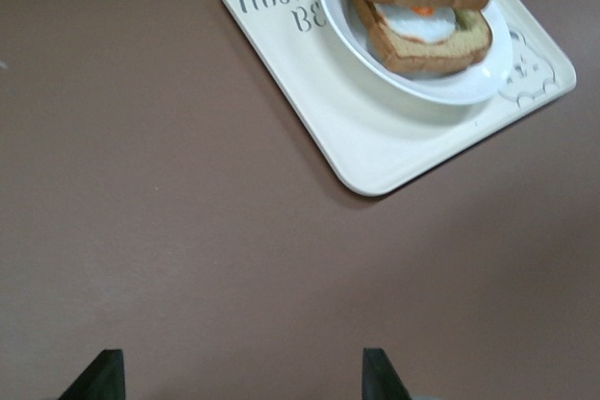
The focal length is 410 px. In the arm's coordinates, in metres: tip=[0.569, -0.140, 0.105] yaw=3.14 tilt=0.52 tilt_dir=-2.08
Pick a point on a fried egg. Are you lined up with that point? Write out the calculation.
Fried egg: pixel (418, 21)
Going straight down, the gripper lands at: (212, 357)
Gap right in the picture ≈ 0.190 m
Gap up in the picture ≈ 0.304 m
Picture right, in the arm's axes = (cos(yaw), sin(yaw)) = (cos(3.14), sin(3.14)) = (-1.000, 0.002)
Picture up, in the arm's axes = (-sin(yaw), cos(yaw)) = (-0.002, -1.000)
Move = gap right × picture right + gap up × picture up = 0.190 × (-1.000, 0.002) + 0.304 × (-0.002, -1.000) = (-0.191, -0.304) m
New position = tip + move = (0.569, -0.140) + (-0.191, -0.304) = (0.378, -0.444) m
Length of the move = √((-0.191)² + (-0.304)²) = 0.359 m
Lined up (within 0.02 m)? 0.359 ≥ 0.02, so no
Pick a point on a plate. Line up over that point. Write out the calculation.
Plate: pixel (475, 80)
Going straight down, the gripper lands at: (212, 357)
Gap right in the picture ≈ 0.270 m
Gap up in the picture ≈ 0.267 m
Picture right, in the arm's axes = (cos(yaw), sin(yaw)) = (cos(3.14), sin(3.14)) = (-1.000, 0.002)
Picture up, in the arm's axes = (-sin(yaw), cos(yaw)) = (-0.002, -1.000)
Move = gap right × picture right + gap up × picture up = 0.270 × (-1.000, 0.002) + 0.267 × (-0.002, -1.000) = (-0.271, -0.266) m
New position = tip + move = (0.569, -0.140) + (-0.271, -0.266) = (0.298, -0.406) m
Length of the move = √((-0.271)² + (-0.266)²) = 0.380 m
Lined up before the move (within 0.02 m)? 0.380 ≥ 0.02, so no
